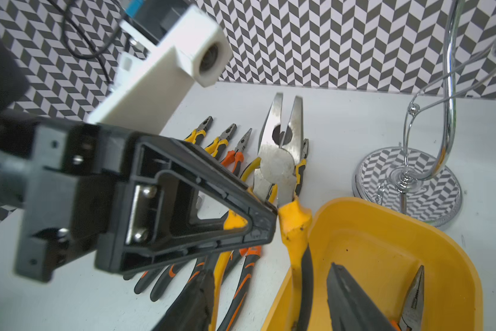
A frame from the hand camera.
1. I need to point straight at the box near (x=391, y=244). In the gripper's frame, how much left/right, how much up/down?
It's 17.3 cm to the right and 12.2 cm down.
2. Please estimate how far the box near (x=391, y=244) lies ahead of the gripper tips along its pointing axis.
Something like 12.6 cm.
